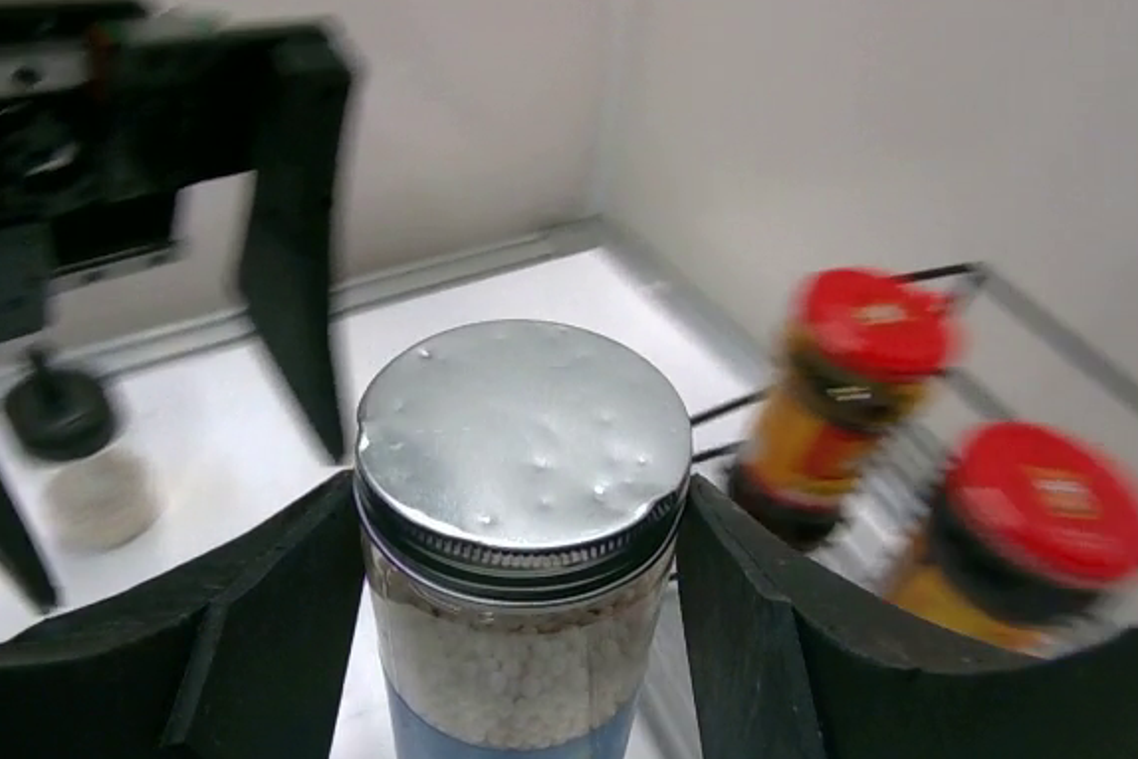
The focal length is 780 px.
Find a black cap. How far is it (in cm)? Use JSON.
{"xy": [64, 419], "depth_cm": 44.0}
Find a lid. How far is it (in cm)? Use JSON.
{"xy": [526, 446], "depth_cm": 12.8}
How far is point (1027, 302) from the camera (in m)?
0.499
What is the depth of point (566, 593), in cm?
12.2
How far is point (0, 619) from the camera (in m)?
0.463
